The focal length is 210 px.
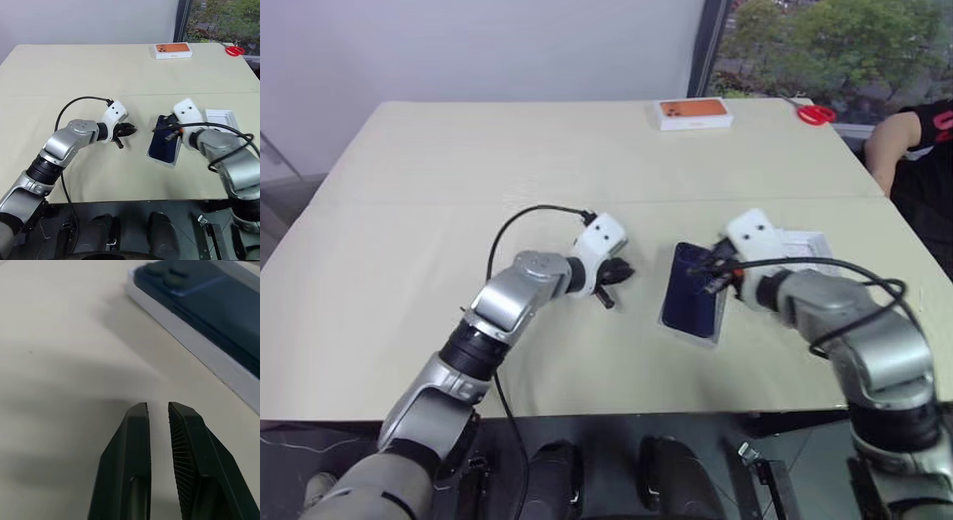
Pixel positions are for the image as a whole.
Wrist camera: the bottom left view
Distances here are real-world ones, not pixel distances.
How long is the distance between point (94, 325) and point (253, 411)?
0.11 m

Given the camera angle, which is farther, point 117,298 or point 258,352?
point 117,298

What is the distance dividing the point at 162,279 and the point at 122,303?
3.4 centimetres

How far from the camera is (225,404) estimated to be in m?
0.12

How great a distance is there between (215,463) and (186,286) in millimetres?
118

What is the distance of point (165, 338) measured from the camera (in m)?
0.14

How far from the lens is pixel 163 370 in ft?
0.43

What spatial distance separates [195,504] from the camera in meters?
0.06

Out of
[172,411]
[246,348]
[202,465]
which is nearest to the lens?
[202,465]

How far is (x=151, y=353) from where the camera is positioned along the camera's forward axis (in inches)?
5.40

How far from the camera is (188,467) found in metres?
0.06

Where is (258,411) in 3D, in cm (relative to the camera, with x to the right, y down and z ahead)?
(7.3, 1.2, 11.7)

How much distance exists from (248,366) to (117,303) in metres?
0.10

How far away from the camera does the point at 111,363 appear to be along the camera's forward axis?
0.430ft

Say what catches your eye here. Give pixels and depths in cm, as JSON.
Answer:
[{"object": "white box", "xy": [225, 369], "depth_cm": 12.2}]

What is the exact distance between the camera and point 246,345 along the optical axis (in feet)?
0.37

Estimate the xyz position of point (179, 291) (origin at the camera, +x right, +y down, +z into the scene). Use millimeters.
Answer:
(32, -63, 134)

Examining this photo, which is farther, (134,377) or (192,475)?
(134,377)
